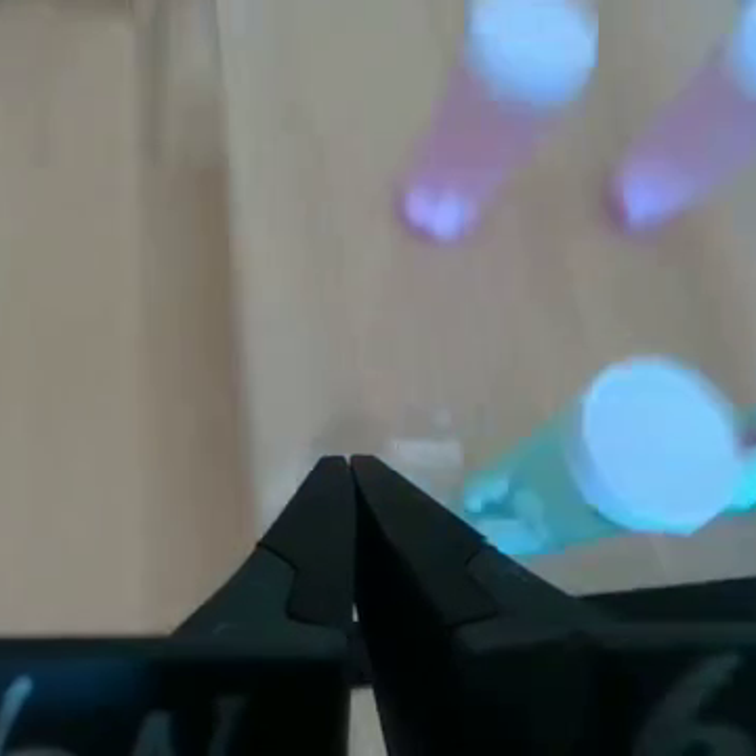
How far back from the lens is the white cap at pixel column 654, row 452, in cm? 10.6
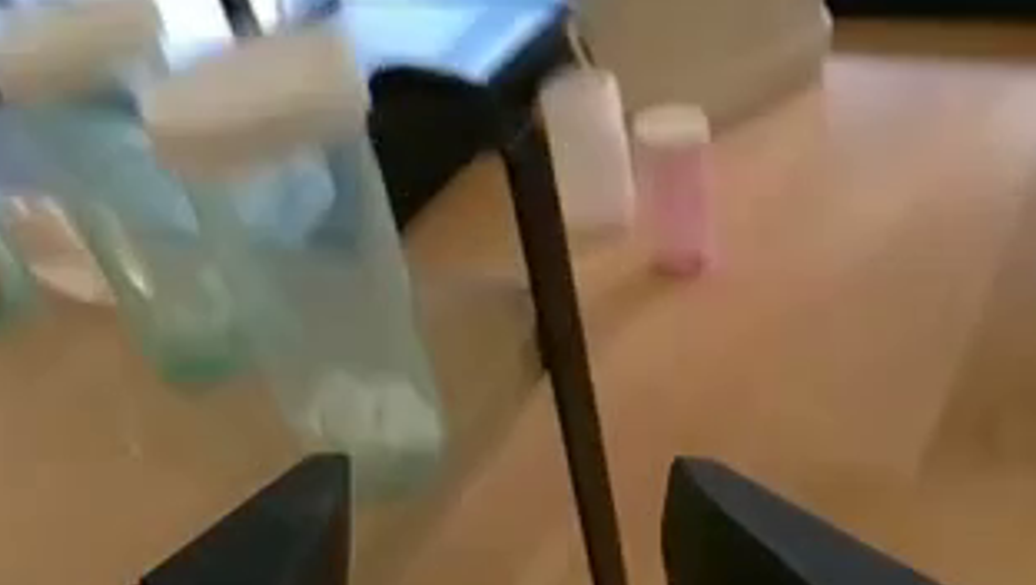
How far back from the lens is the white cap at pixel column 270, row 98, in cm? 12.5
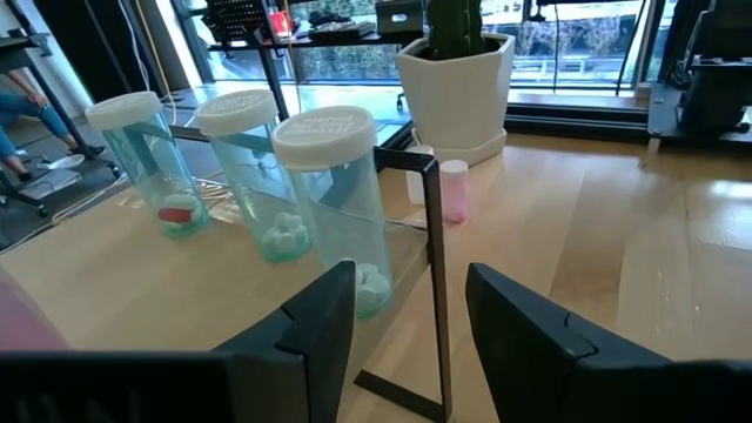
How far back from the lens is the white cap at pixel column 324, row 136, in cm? 9.6
